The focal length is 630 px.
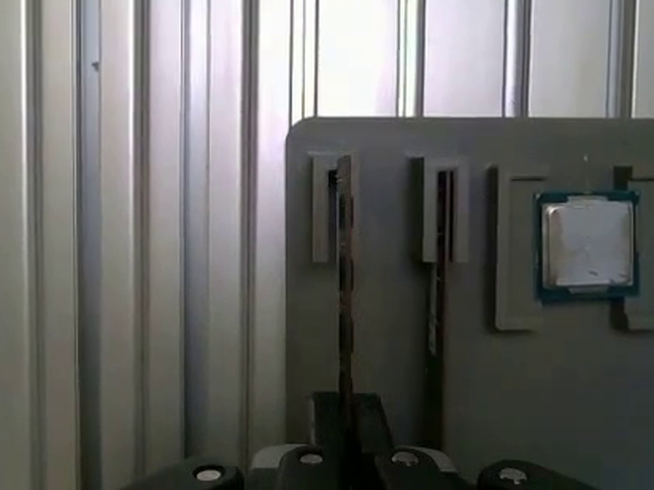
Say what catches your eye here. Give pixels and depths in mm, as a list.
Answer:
- slotted grey holder tray [554, 387]: 238 mm
- ribbed metal worktop [29, 229]: 227 mm

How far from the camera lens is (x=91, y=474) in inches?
9.39

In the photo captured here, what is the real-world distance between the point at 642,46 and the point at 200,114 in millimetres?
165

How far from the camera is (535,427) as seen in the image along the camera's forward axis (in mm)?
239

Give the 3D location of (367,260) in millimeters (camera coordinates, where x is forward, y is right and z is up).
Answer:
(228, 14, -6)

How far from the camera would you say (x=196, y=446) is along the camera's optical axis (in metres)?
0.24

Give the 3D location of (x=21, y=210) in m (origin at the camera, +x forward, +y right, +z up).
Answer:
(0.226, -0.113, 0.013)

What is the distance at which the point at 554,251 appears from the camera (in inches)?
8.66

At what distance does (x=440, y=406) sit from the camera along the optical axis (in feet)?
0.77

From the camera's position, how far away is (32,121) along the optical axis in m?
0.22

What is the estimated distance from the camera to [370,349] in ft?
0.76

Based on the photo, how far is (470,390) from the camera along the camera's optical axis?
23.6cm

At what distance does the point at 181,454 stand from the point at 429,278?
0.11 meters

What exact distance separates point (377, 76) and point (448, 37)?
3.0 cm
